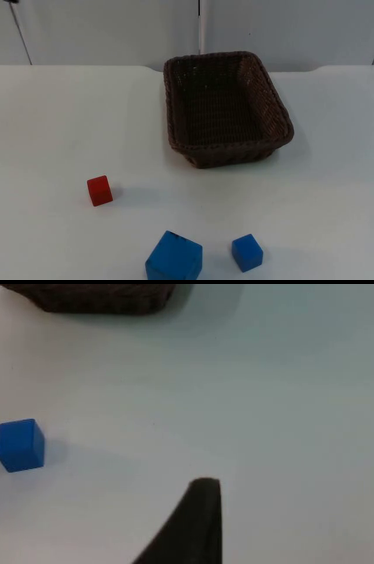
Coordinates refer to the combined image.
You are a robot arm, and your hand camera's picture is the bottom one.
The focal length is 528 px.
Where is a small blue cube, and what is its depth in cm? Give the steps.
Location: (20, 445)
Endpoints: (15, 421), (24, 470)
Size in the image = sqrt((24 - 15)^2 + (470 - 421)^2) = 50 px
Physical size: about 4.1 cm
Distance from the camera = focal length * physical size / size in the image = 528 * 4.1 / 50 = 43.3 cm
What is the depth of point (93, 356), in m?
0.516
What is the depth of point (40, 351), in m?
0.520
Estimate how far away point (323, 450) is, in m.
0.453
